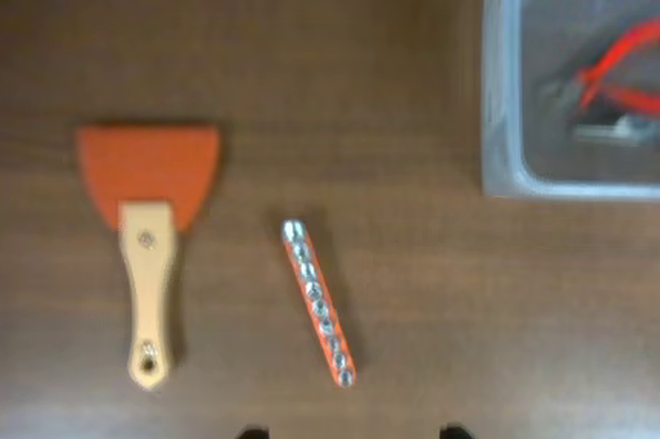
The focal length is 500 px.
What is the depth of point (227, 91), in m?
0.36
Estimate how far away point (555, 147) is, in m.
0.37
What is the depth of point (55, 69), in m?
0.36
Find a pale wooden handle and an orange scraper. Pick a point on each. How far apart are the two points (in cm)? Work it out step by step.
Pale wooden handle: at (147, 231), depth ≈ 34.4 cm
Orange scraper: at (147, 165), depth ≈ 34.6 cm
Offset in the image plane ≈ 4.6 cm
Depth offset = 34.6 − 34.4 = 0.2 cm
Distance = √(offset in the image plane² + depth offset²) = √(4.6² + 0.2²) = 4.6 cm
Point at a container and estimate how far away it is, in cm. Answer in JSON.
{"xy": [532, 55], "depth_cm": 36.4}
